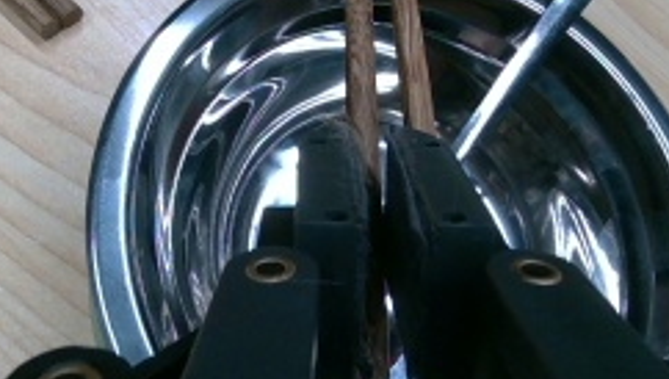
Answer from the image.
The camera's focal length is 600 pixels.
Which is farther from the spot the photo was taken from, pixel (617,283) or pixel (283,266)?
Answer: pixel (617,283)
please estimate depth for the steel bowl at (153,142)
Give it in centimetres. Just the number.
Answer: 11.6
I'd like the distance from the camera to pixel (404,1). Give it in centimetres. Just the number.
Answer: 11.8
Along the viewing direction, how far away is pixel (153,228), in centimetres? Just the number.
Answer: 11.3
Say how much deeper pixel (103,29) sits than pixel (479,363). Give it in centimetres. Just the number.
Answer: 9.3
